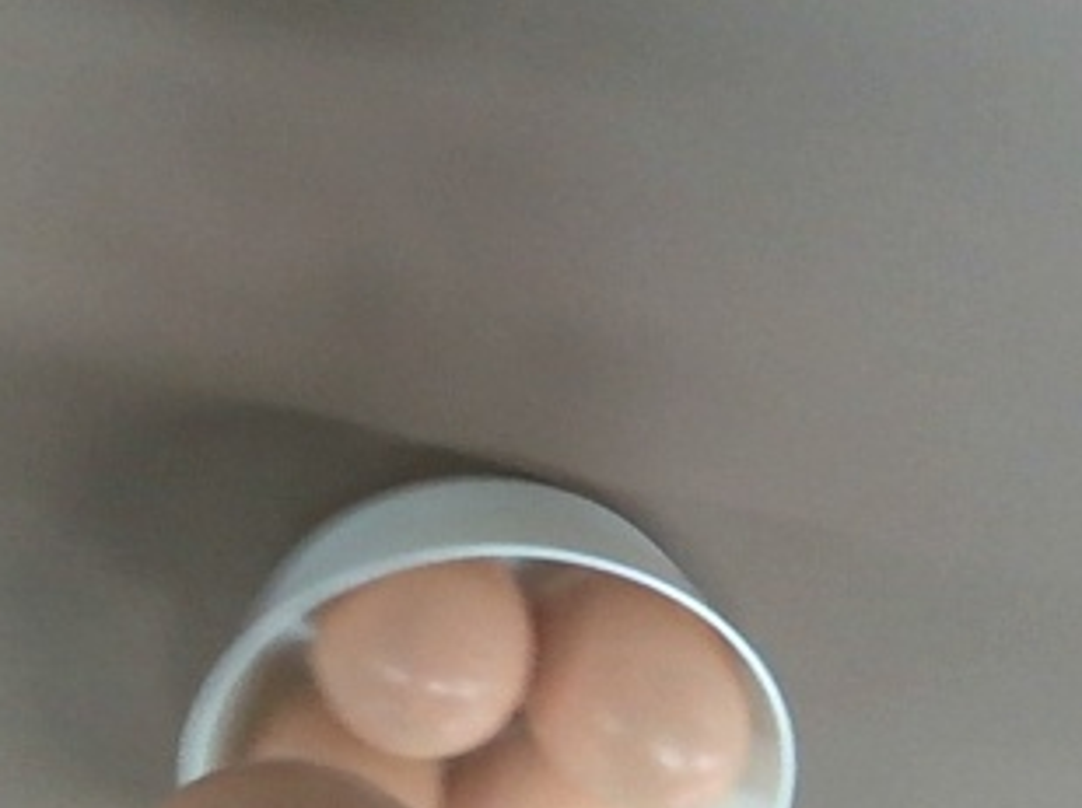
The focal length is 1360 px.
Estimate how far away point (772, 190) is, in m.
0.255
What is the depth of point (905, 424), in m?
0.279
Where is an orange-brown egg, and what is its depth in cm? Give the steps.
Location: (642, 711)
Endpoints: (542, 652), (748, 755)
Size in the image = √((748 - 542)² + (755 - 652)²) = 230 px
True size ≈ 4.3 cm
Depth = focal length × true size / size in the image = 1360 × 4.3 / 230 = 25.4 cm
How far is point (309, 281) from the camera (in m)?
0.264
